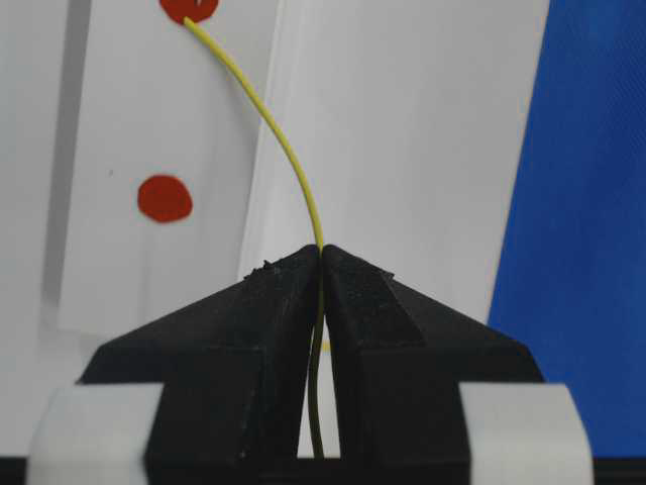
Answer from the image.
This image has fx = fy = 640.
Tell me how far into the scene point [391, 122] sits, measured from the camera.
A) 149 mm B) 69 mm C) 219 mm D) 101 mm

C

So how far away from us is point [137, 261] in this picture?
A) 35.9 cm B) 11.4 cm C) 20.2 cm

C

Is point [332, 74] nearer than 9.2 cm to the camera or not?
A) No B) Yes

A

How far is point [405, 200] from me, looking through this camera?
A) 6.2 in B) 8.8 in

B

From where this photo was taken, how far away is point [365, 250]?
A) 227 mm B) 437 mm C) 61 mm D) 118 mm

A

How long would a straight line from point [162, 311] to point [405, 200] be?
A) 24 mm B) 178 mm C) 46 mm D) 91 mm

D

